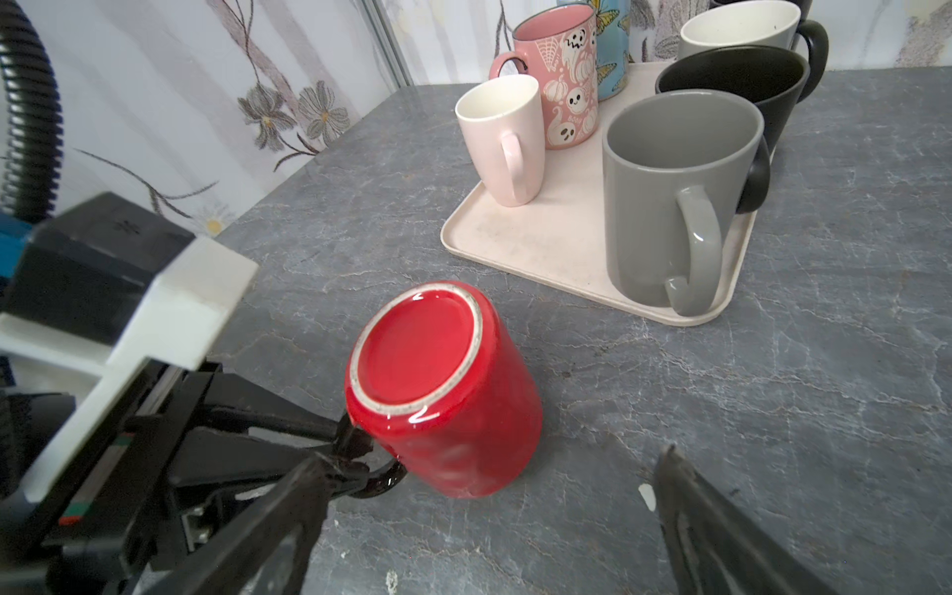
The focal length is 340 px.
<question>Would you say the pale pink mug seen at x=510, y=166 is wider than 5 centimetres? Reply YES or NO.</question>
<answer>YES</answer>
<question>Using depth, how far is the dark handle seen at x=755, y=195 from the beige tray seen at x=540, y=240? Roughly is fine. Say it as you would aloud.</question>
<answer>Seventeen centimetres</answer>
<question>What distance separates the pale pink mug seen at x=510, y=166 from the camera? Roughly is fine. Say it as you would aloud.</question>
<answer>Twenty-nine centimetres</answer>
